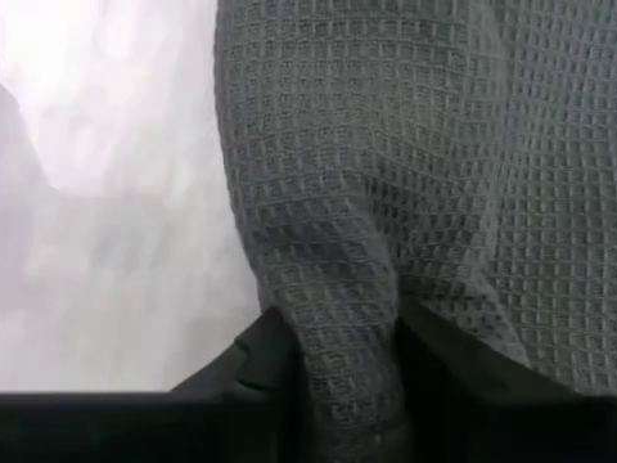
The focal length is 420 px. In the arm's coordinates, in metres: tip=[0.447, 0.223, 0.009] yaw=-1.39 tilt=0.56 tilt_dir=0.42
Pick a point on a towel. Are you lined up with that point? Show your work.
Towel: pixel (338, 296)
Going straight down, the gripper lands at: (346, 303)
Gap right in the picture ~ 0.000 m
Gap up in the picture ~ 0.001 m
Picture right, in the arm's axes = (cos(yaw), sin(yaw)) = (cos(-1.39), sin(-1.39)) = (0.180, -0.984)
Picture up, in the arm's axes = (-sin(yaw), cos(yaw)) = (0.984, 0.180)
Move = gap right * picture right + gap up * picture up = 0.000 * (0.180, -0.984) + 0.001 * (0.984, 0.180) = (0.001, 0.000) m
Target = tip + move = (0.447, 0.223) + (0.001, 0.000) = (0.448, 0.223) m
Length of the move = sqrt(0.001**2 + 0.000**2) = 0.001 m
Lined up (within 0.02 m)? 0.001 < 0.02, so yes
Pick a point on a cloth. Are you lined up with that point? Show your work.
Cloth: pixel (338, 341)
Going straight down, the gripper lands at: (346, 303)
Gap right in the picture ~ 0.000 m
Gap up in the picture ~ -0.008 m
Picture right, in the arm's axes = (cos(yaw), sin(yaw)) = (cos(-1.39), sin(-1.39)) = (0.180, -0.984)
Picture up, in the arm's axes = (-sin(yaw), cos(yaw)) = (0.984, 0.180)
Move = gap right * picture right + gap up * picture up = 0.000 * (0.180, -0.984) + (-0.008) * (0.984, 0.180) = (-0.008, -0.001) m
Target = tip + move = (0.447, 0.223) + (-0.008, -0.001) = (0.439, 0.222) m
Length of the move = sqrt((-0.008)**2 + (-0.001)**2) = 0.008 m
Lined up (within 0.02 m)? 0.008 < 0.02, so yes
